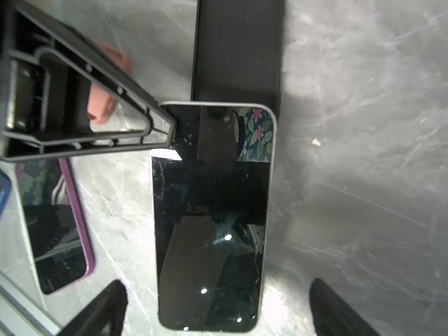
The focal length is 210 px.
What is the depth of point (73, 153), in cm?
10.6
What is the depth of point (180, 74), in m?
0.198
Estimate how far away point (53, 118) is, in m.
0.108
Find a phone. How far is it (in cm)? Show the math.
Pixel: (212, 173)
Edges: (196, 330), (216, 103)
Size in the image = √((216 − 196)² + (330 − 103)²) = 228 px
Real size ≈ 12.7 cm
Distance = focal length × real size ÷ size in the image = 210 × 12.7 ÷ 228 = 11.7 cm
